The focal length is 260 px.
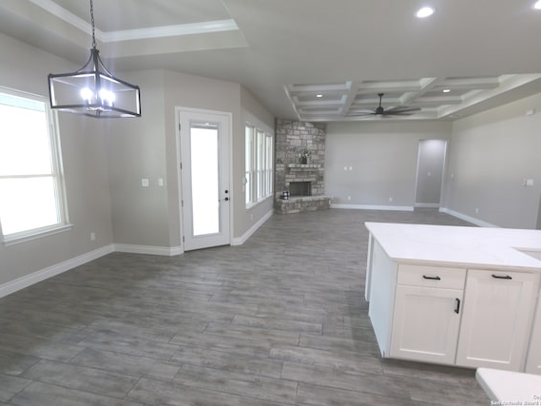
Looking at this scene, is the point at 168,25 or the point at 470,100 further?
the point at 470,100

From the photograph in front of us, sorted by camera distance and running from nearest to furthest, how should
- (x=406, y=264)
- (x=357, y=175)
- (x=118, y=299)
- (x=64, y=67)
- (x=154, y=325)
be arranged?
(x=406, y=264) → (x=154, y=325) → (x=118, y=299) → (x=64, y=67) → (x=357, y=175)

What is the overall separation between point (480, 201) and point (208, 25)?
6976 mm

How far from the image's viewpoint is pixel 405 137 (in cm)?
820

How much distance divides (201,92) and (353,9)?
255 cm

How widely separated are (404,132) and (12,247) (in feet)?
30.1

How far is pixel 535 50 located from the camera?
3076 mm

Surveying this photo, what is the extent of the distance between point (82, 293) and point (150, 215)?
147 centimetres

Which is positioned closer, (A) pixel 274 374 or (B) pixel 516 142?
(A) pixel 274 374

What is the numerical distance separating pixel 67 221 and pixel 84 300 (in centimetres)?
139

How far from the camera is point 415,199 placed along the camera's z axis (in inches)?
361

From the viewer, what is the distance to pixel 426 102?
6057mm

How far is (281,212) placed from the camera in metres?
7.82

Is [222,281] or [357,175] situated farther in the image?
[357,175]

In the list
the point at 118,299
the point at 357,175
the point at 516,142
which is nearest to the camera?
the point at 118,299

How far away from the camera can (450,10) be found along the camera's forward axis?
231 cm

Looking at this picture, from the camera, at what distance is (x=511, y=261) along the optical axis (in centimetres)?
175

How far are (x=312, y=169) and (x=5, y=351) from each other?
7.70m

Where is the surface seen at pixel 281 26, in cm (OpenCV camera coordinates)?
(11, -173, 257)

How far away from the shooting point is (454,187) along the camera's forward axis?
766 centimetres

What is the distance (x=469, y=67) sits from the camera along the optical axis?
3.60 m

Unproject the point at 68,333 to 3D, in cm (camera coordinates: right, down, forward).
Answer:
(-177, 114, 229)

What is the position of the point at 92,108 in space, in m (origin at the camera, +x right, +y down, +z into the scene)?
(-1.34, -0.71, 1.98)
